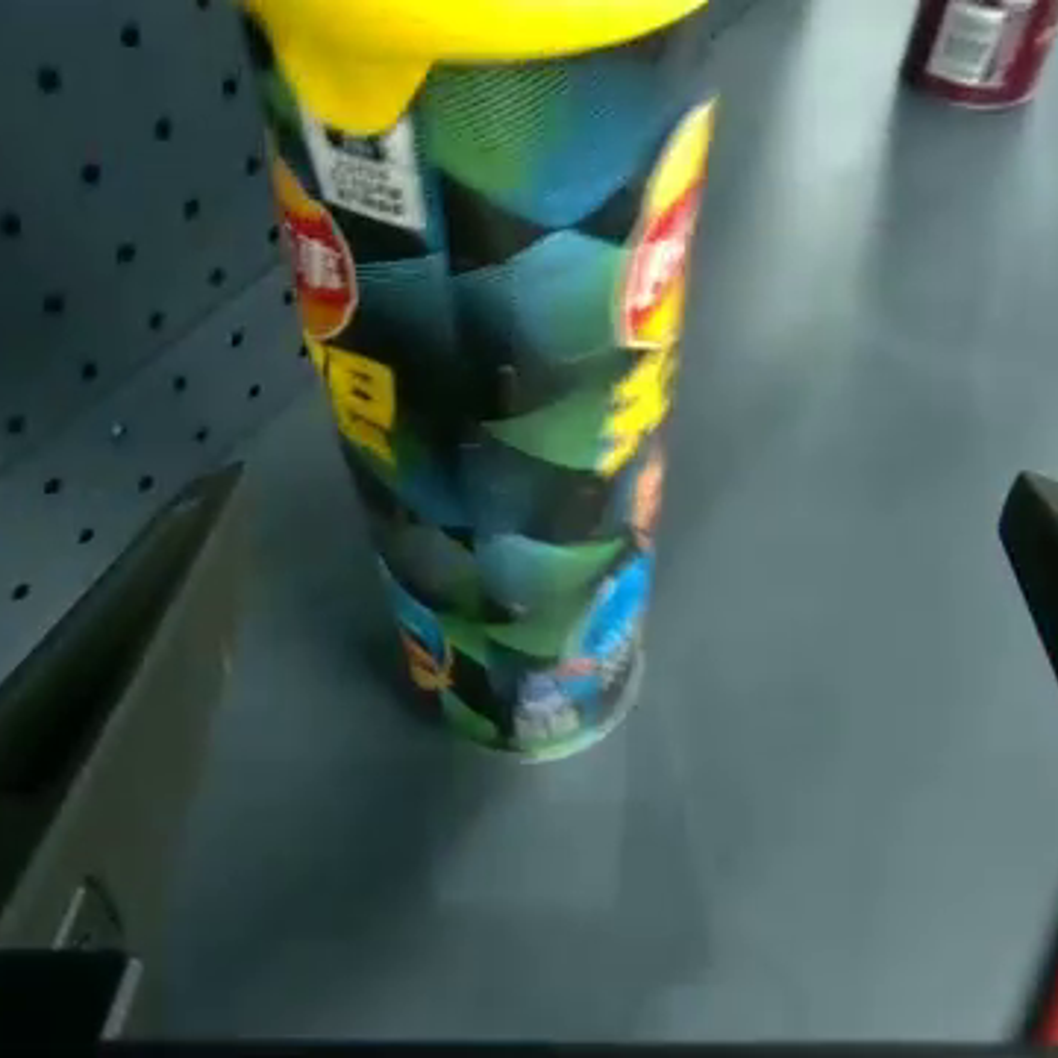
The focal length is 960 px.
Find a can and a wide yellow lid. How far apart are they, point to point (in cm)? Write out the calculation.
Can: pixel (974, 83), depth ≈ 44.6 cm
Wide yellow lid: pixel (354, 45), depth ≈ 11.2 cm
Difference across the image ≈ 26.9 cm
Depth difference = 44.6 − 11.2 = 33.4 cm
Total distance = √(difference across the image² + depth difference²) = √(26.9² + 33.4²) = 42.9 cm
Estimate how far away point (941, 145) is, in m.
0.46
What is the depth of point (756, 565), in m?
0.31
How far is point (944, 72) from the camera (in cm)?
44.8
